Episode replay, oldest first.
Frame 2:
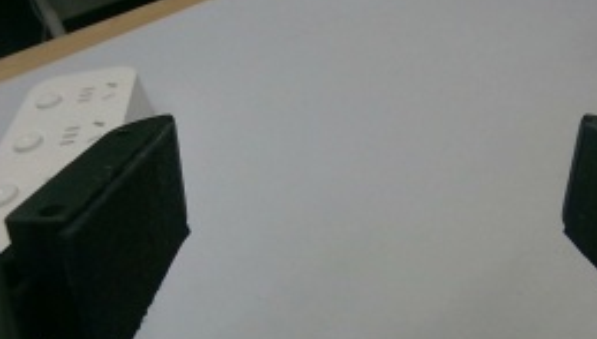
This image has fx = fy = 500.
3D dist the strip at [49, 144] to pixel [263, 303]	6.0 inches
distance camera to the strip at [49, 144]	11.1 inches
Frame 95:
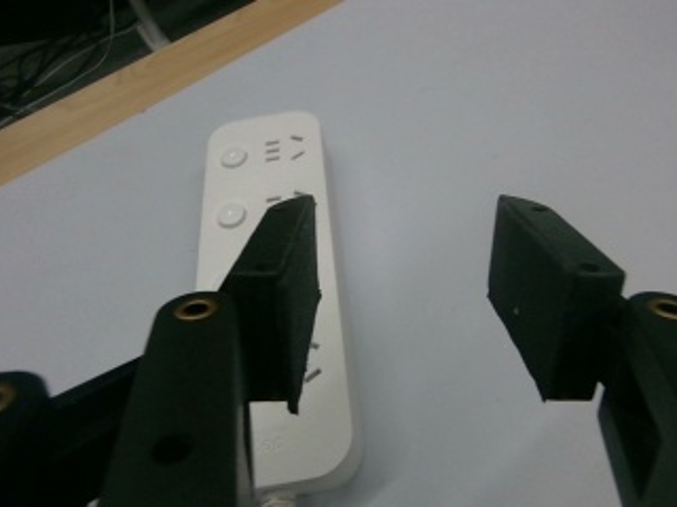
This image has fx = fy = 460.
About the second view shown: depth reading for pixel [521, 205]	3.9 inches
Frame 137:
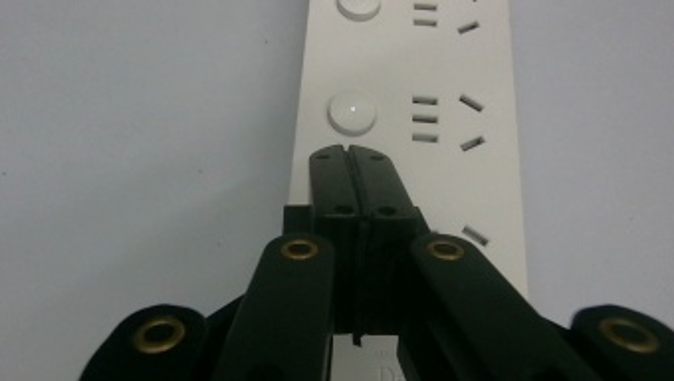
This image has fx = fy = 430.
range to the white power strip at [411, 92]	5.5 inches
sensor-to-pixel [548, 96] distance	7.0 inches
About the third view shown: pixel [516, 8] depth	7.5 inches
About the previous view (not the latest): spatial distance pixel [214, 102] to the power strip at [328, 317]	8.7 inches
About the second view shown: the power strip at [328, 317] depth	8.1 inches
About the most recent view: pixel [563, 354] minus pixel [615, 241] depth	-4.1 inches
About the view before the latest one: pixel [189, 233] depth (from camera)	11.2 inches
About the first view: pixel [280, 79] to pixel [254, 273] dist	6.7 inches
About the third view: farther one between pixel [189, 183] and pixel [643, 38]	pixel [643, 38]
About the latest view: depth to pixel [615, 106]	7.0 inches
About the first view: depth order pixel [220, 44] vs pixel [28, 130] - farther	pixel [220, 44]
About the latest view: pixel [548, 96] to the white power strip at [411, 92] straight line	2.8 inches
